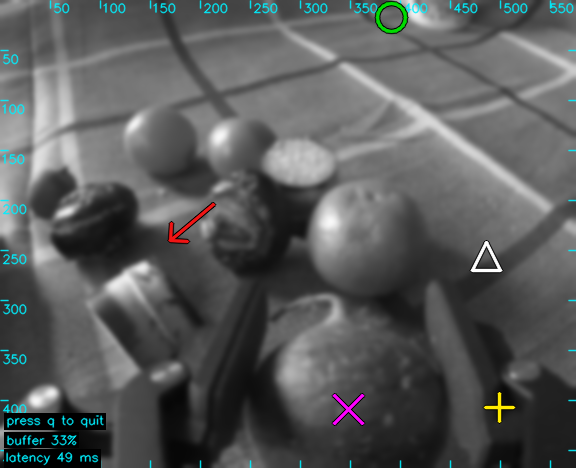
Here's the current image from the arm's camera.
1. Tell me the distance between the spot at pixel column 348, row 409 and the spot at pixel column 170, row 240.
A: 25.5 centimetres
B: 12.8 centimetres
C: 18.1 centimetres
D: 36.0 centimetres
B
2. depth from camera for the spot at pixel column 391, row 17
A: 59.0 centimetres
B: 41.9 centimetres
B
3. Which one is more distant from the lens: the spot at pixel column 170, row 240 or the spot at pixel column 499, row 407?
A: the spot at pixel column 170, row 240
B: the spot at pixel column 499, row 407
A
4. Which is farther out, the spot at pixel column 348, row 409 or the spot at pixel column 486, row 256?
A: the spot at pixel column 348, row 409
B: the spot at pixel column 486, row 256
B
